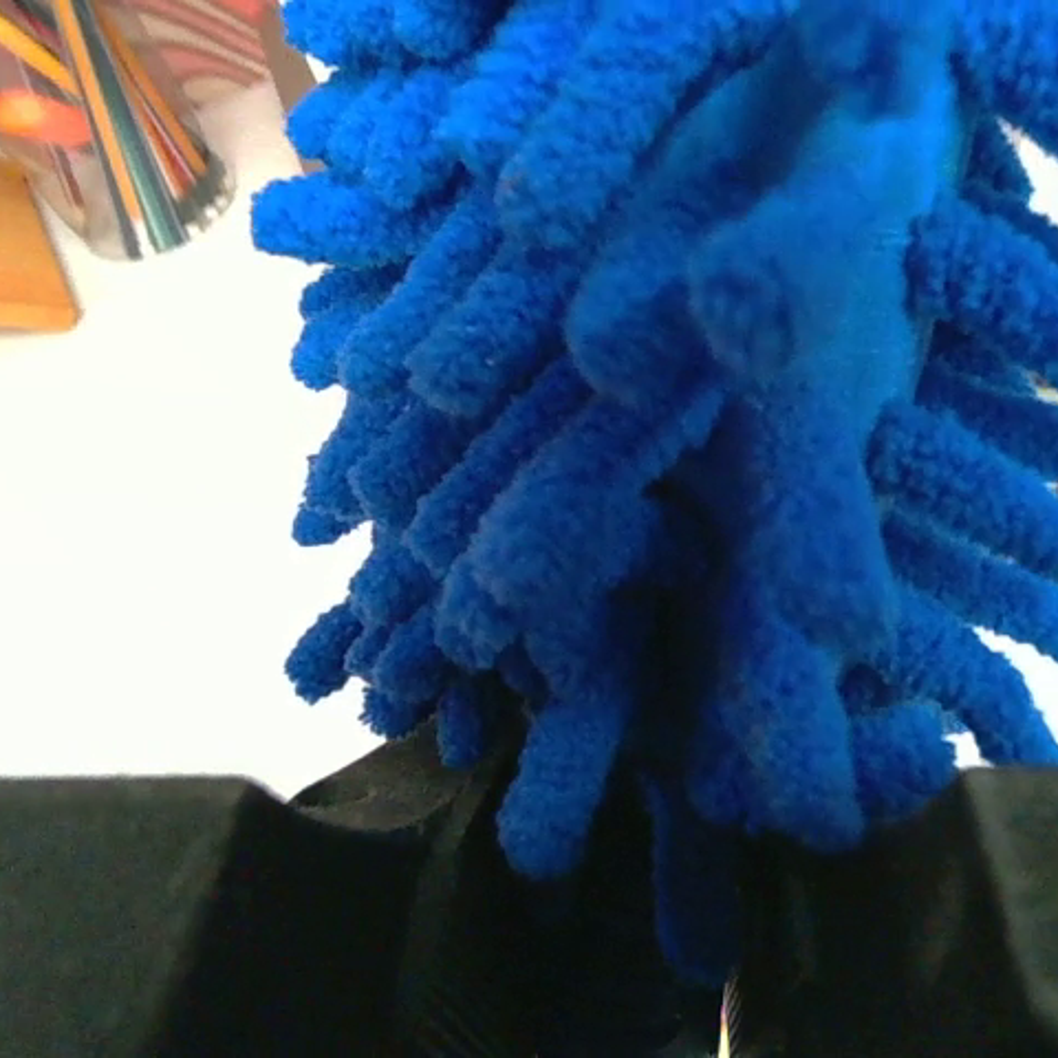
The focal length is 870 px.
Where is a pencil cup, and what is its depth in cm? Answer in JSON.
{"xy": [60, 82], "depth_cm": 37.8}
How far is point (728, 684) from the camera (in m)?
0.067
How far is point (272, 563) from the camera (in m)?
0.329
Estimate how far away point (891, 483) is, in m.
0.071
